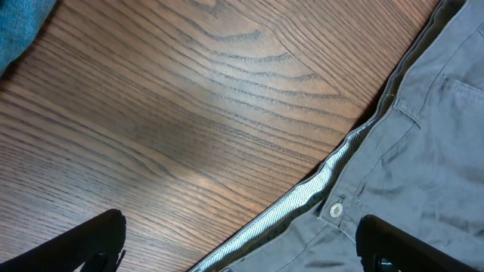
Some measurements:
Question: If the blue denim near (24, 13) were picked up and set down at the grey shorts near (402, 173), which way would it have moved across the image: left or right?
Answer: right

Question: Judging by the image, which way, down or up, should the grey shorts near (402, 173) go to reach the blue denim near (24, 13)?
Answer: up

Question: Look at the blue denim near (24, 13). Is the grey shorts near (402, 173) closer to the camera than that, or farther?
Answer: farther

